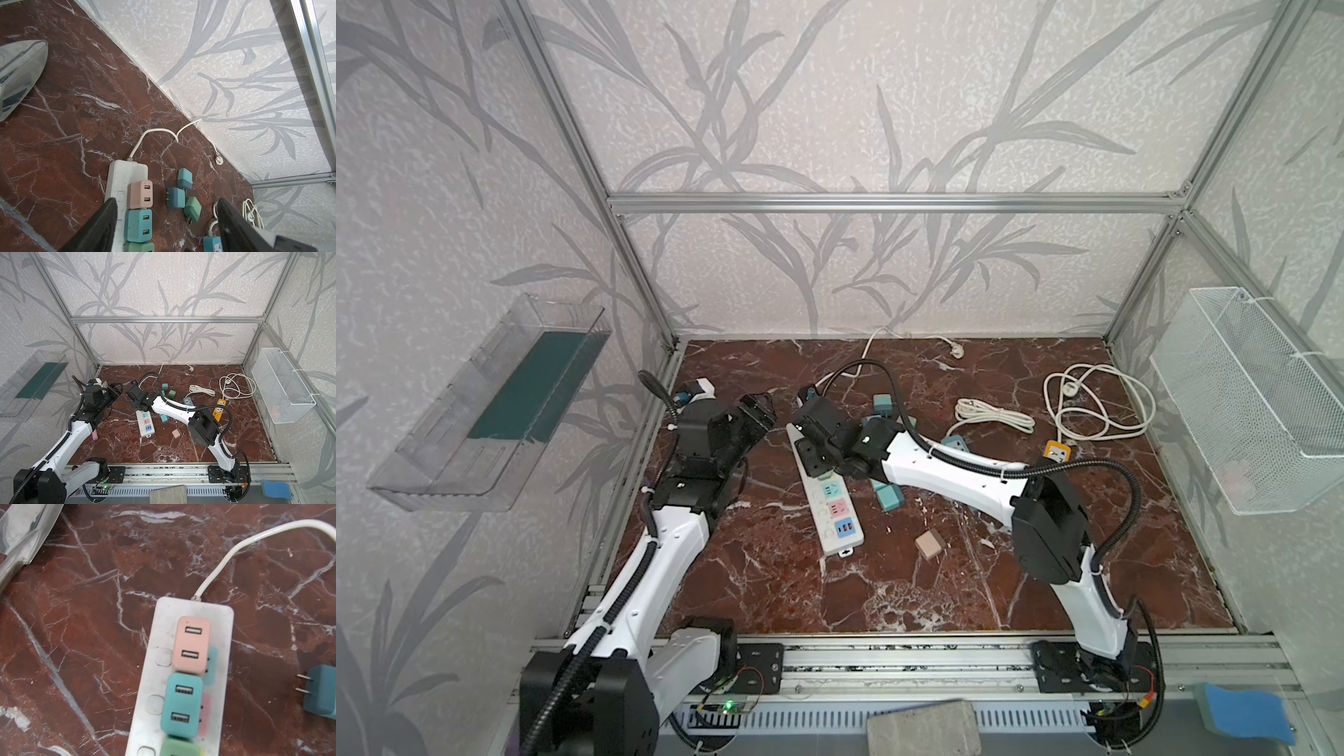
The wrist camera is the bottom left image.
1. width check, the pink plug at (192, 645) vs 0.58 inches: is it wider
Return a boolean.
True
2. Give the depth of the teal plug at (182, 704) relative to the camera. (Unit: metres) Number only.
0.15
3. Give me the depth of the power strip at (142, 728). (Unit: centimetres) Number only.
20
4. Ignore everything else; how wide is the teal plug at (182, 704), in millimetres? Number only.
26
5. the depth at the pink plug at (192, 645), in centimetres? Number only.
16
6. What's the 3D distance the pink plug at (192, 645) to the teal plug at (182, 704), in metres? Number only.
0.04
